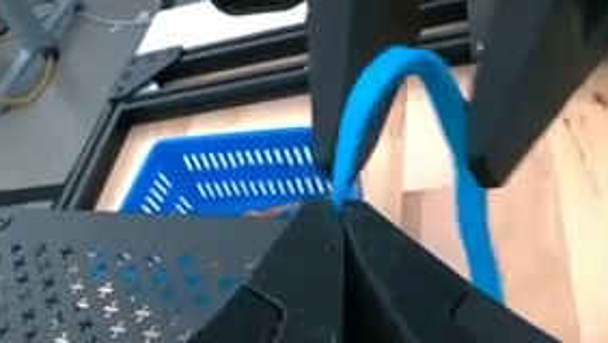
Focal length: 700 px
Is it more than 100 centimetres from the camera to pixel (91, 83)? (Y/N)
Answer: Y
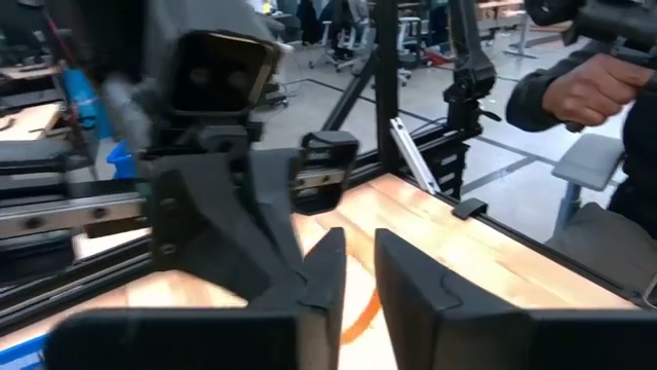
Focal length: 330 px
Is it more than 1000 centimetres from the camera to pixel (420, 69)? (Y/N)
Answer: N
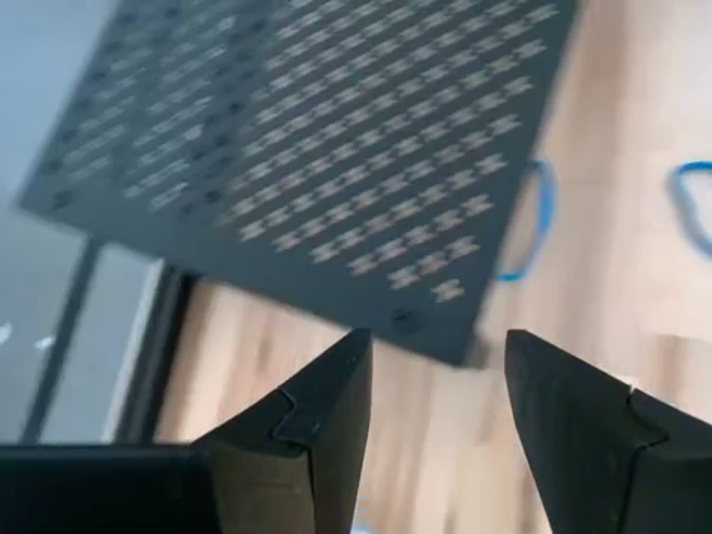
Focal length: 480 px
Is it more than 20 centimetres from the camera to pixel (230, 376)? (Y/N)
Answer: Y
